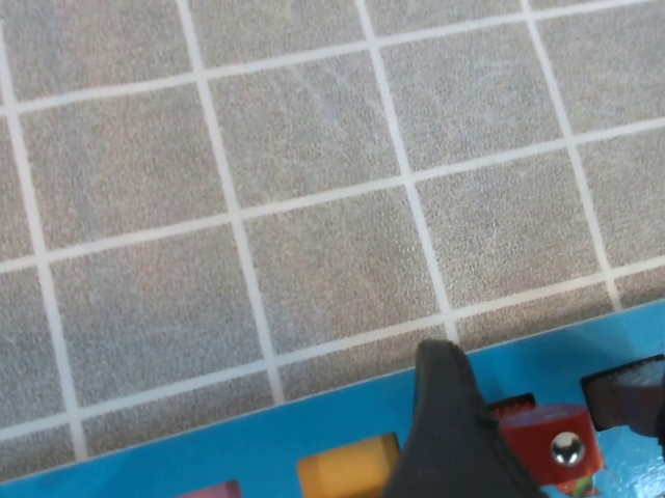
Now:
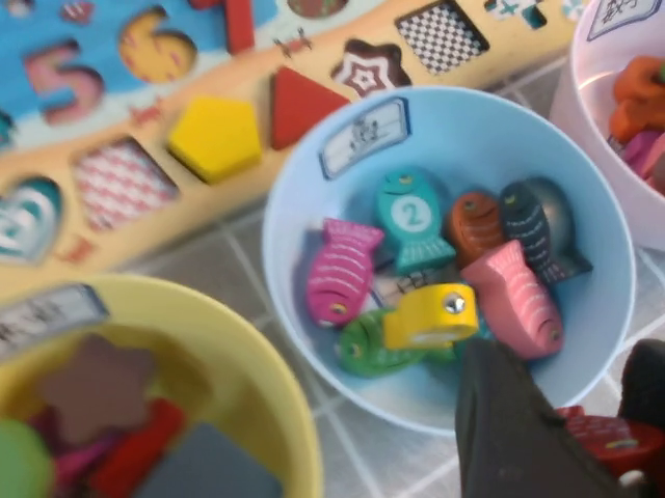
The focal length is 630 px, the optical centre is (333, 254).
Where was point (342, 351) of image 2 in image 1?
out of view
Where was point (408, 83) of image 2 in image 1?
out of view
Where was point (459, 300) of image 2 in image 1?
out of view
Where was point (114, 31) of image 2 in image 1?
out of view
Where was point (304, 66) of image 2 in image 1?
out of view
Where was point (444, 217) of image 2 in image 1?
out of view
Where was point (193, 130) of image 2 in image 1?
out of view
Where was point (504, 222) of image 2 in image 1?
out of view
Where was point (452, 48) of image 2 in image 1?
out of view
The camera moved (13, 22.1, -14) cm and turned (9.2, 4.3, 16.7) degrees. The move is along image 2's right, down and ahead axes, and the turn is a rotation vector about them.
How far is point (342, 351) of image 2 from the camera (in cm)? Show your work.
Same point in image 1: out of view, so can't triangulate
Depth by eye ≈ 21.7 cm
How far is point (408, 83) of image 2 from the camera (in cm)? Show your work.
Same point in image 1: out of view, so can't triangulate
Depth by eye ≈ 27.8 cm
